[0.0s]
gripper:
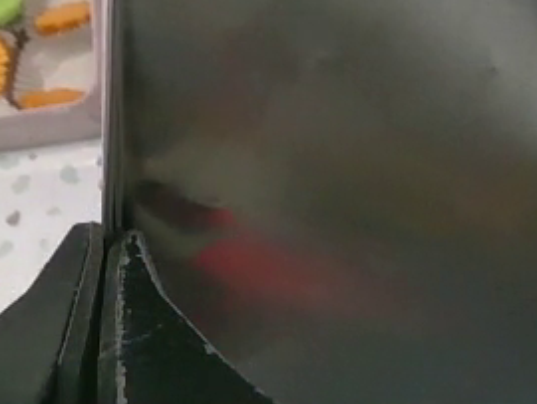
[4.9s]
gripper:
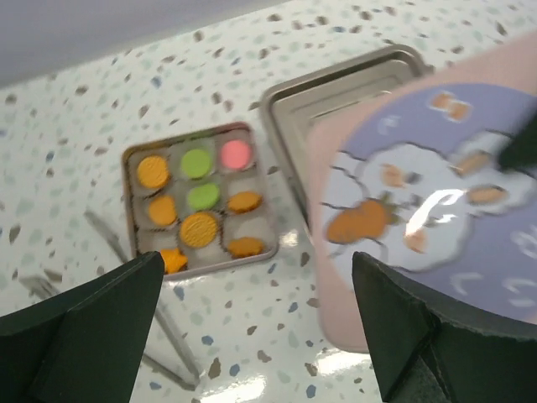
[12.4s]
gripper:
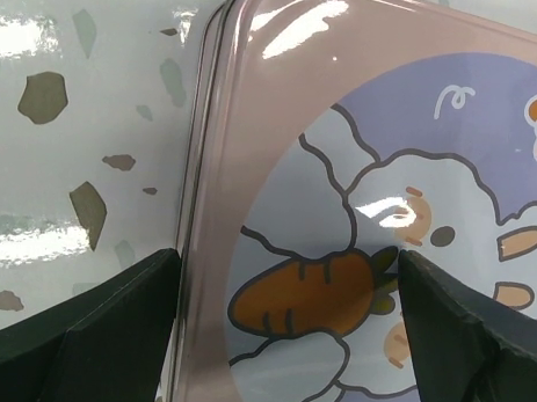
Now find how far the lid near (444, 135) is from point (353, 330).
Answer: ~0.072 metres.
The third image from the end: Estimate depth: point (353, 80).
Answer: ~0.144 metres.
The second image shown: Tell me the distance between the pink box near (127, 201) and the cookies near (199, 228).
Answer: ~0.101 metres.
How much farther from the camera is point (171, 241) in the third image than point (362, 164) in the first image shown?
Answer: 0.036 metres.
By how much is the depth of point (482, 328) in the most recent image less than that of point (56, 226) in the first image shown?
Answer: 0.412 metres.
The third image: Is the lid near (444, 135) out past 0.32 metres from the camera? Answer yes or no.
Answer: No.
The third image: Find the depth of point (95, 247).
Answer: ~0.184 metres.
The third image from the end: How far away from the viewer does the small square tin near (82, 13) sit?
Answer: ~0.488 metres.
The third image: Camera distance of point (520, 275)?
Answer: ~0.164 metres.
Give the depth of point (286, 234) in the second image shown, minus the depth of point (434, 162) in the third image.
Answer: 0.312 metres.
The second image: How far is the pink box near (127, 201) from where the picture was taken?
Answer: ~0.429 metres.
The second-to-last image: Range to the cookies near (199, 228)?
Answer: ~0.427 metres.
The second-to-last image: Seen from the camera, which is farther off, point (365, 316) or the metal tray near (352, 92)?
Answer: The metal tray near (352, 92).
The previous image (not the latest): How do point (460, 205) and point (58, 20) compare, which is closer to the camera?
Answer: Point (460, 205).
